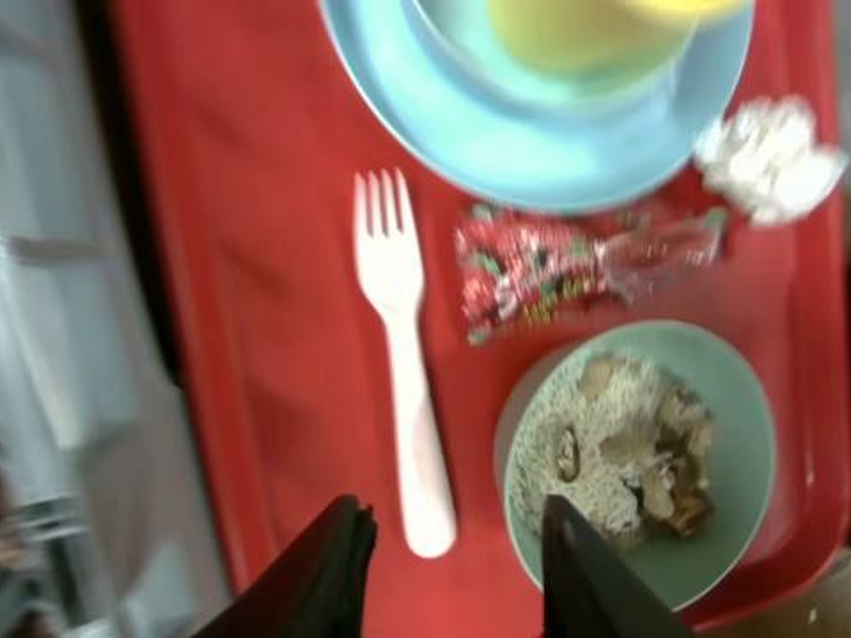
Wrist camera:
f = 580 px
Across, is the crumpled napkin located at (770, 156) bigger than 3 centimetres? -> yes
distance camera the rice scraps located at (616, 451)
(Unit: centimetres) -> approx. 24.8 centimetres
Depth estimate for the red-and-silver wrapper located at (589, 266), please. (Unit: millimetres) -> approx. 250 millimetres
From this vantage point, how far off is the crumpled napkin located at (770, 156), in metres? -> approx. 0.234 metres
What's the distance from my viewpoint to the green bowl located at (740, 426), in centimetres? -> approx. 24.4 centimetres
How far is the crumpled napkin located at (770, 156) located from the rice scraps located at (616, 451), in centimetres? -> approx. 13.8 centimetres
